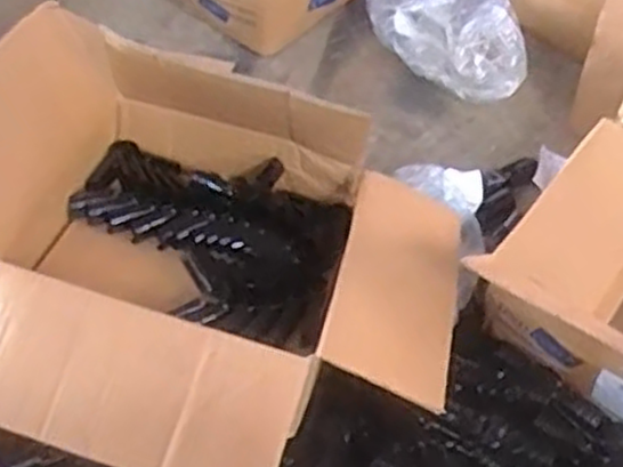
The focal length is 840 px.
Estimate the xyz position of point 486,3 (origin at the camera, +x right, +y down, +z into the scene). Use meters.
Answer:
(0.262, -0.343, 1.220)

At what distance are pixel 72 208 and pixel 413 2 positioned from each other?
1.962 ft

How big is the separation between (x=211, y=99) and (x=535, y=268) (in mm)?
398

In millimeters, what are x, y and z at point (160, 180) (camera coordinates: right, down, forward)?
(-177, -64, 1009)

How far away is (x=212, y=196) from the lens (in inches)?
39.03

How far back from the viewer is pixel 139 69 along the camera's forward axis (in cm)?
91.9

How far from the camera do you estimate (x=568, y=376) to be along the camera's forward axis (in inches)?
36.62

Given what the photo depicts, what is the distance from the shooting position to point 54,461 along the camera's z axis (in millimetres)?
885

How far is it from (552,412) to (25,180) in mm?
600

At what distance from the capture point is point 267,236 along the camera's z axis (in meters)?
0.968

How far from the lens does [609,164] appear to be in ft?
3.353

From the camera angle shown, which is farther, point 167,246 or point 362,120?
point 167,246

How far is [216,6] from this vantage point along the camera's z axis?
1295 millimetres

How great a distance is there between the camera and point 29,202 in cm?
91.4

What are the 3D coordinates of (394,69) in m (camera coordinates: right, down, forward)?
(0.124, -0.248, 1.247)

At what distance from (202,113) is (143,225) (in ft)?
0.470

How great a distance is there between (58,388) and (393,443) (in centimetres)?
34.0

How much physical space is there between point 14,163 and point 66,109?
3.73 inches

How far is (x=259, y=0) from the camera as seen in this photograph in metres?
1.221

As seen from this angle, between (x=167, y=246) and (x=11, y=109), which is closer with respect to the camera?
(x=11, y=109)

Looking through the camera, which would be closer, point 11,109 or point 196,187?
point 11,109
